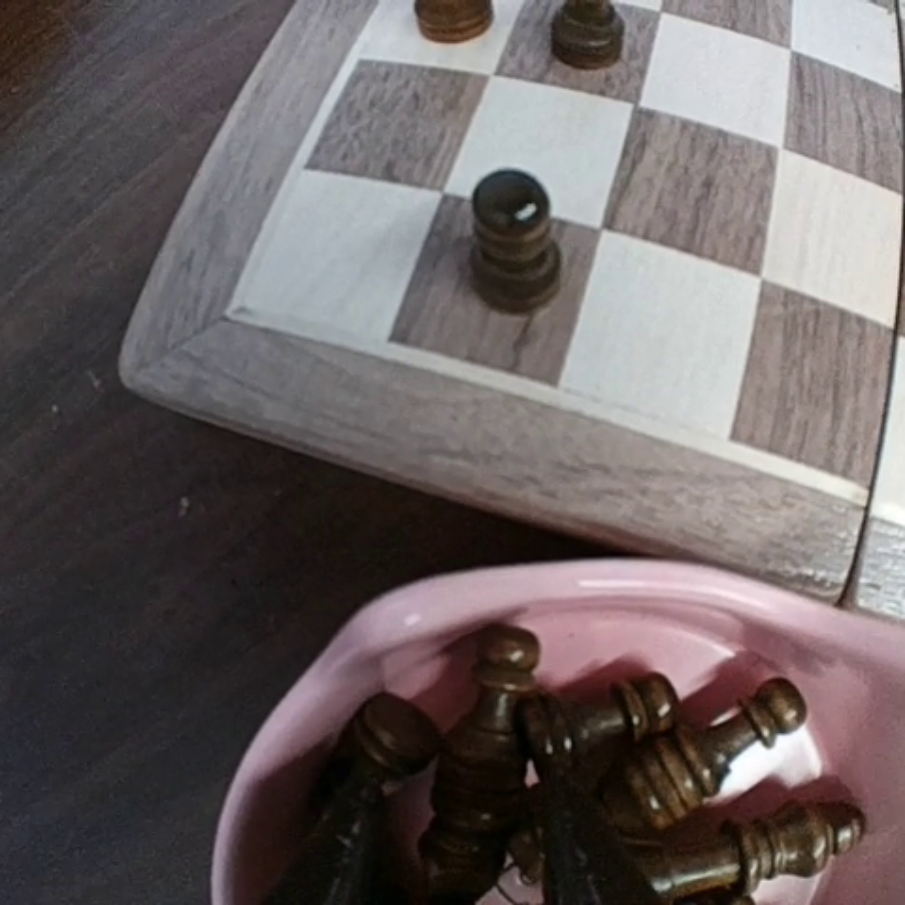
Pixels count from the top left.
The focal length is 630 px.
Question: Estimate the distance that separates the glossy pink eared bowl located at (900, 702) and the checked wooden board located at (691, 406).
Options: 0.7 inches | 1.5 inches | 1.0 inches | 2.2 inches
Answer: 2.2 inches

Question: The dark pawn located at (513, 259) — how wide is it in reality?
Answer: 0.4 inches

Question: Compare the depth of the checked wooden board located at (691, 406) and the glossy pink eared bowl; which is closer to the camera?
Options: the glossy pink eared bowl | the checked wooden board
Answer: the glossy pink eared bowl

